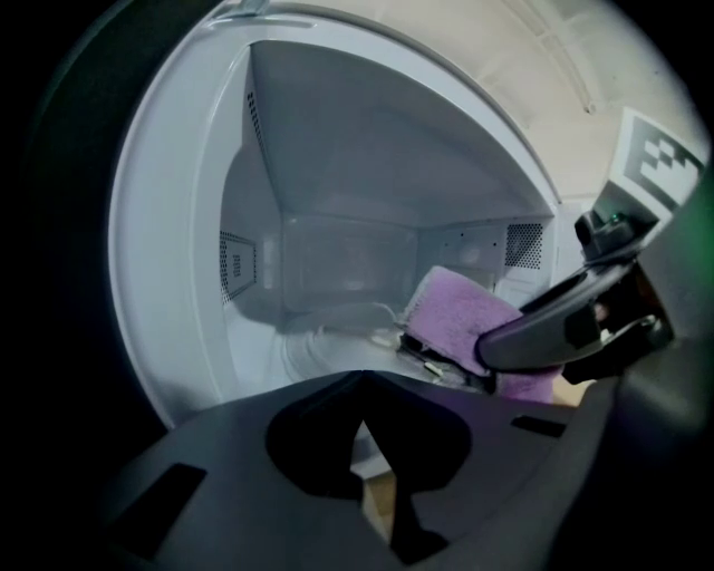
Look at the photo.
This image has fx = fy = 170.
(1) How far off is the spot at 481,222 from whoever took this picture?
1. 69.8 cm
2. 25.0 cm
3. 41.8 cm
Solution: 2
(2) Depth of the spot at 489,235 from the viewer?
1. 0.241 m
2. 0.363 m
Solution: 1
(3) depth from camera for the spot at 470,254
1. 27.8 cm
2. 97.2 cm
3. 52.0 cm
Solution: 1
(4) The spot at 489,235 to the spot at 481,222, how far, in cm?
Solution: 2.9 cm
